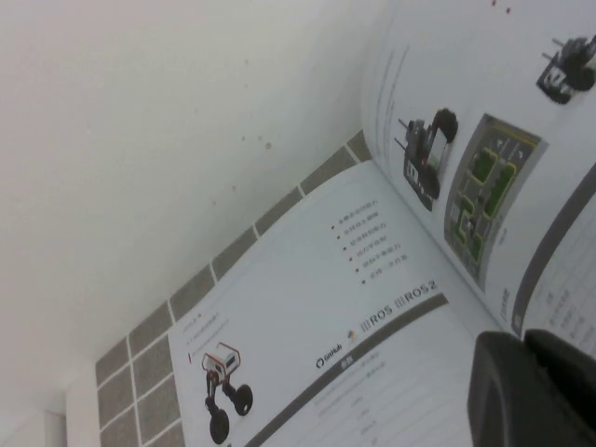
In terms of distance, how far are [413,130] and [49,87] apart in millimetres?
213

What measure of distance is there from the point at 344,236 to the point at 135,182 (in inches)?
5.76

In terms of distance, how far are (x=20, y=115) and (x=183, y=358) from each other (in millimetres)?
210

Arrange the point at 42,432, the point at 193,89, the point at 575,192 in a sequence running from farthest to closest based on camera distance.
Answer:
the point at 42,432
the point at 193,89
the point at 575,192

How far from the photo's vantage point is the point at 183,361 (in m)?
0.432

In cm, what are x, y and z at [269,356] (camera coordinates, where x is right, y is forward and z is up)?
(-1.6, 37.6, -8.4)

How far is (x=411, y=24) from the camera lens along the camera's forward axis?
370 mm

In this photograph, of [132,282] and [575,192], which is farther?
[132,282]

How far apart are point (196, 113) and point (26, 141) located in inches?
4.04

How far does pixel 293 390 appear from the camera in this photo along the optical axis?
0.348m

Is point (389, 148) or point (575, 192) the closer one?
point (575, 192)

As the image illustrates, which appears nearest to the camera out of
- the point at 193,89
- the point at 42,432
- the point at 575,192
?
the point at 575,192

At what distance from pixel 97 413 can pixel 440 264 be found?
1.001ft

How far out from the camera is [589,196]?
244 mm

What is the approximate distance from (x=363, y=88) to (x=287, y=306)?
16.5 centimetres

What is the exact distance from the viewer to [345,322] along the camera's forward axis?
34.7cm

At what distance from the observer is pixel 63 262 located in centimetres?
40.3

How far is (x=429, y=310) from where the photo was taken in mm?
318

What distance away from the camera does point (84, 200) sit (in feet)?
1.230

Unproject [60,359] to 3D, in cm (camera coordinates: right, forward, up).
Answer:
(-19.6, 47.6, -10.8)

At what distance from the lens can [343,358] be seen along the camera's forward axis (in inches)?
13.19

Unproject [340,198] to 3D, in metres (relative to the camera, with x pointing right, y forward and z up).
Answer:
(0.033, 0.407, 0.023)
